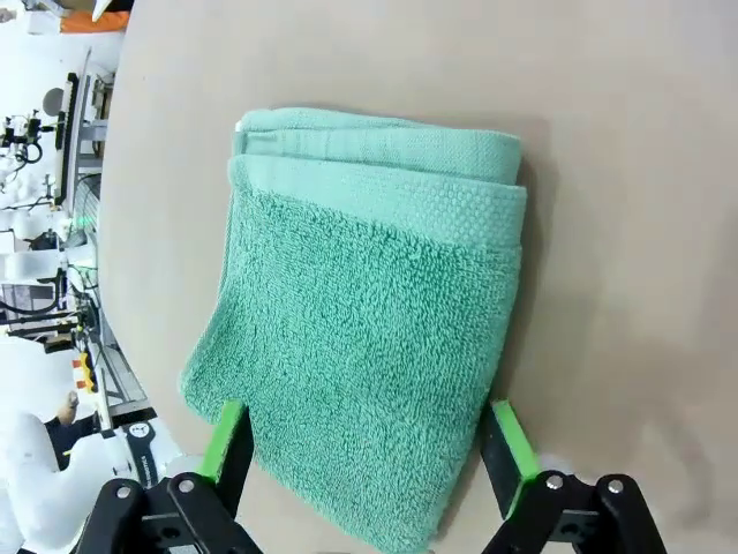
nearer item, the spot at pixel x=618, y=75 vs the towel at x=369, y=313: The spot at pixel x=618, y=75
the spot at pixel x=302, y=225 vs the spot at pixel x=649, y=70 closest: The spot at pixel x=649, y=70
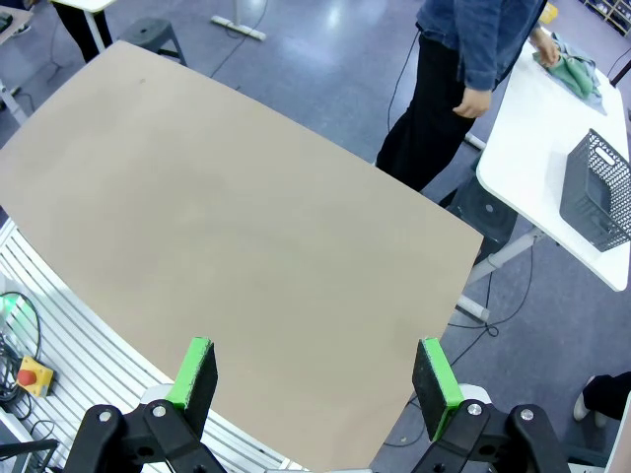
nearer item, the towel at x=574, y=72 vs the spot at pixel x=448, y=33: The spot at pixel x=448, y=33
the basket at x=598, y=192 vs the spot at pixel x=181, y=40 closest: The basket at x=598, y=192
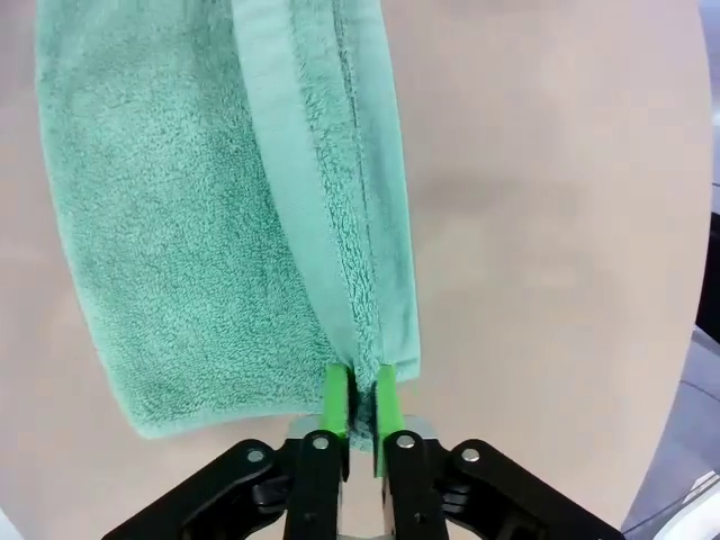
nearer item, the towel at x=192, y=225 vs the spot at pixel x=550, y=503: The spot at pixel x=550, y=503
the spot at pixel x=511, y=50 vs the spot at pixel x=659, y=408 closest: The spot at pixel x=511, y=50
